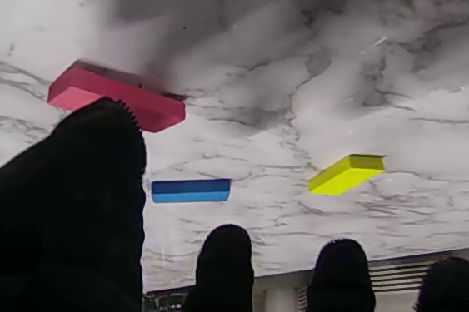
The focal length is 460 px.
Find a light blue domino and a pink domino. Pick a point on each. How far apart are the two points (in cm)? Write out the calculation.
Light blue domino: at (173, 191), depth ≈ 25.0 cm
Pink domino: at (81, 86), depth ≈ 14.1 cm
Gap in the image plane ≈ 5.7 cm
Depth gap = 25.0 − 14.1 = 10.9 cm
Straight-line distance = √(gap in the image plane² + depth gap²) = √(5.7² + 10.9²) = 12.3 cm
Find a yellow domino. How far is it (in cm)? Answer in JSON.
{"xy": [355, 169], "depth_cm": 22.5}
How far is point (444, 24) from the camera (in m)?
0.131
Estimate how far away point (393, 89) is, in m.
0.166
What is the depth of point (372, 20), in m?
0.128
